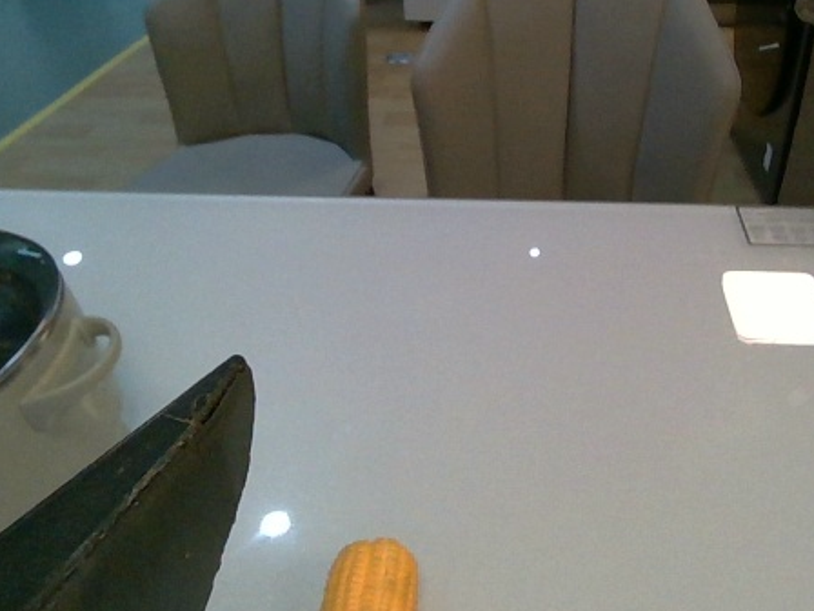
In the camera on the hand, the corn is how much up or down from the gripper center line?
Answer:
down by 29.1 cm
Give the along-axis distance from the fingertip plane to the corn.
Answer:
~15.9 cm
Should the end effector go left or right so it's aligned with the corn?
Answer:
left
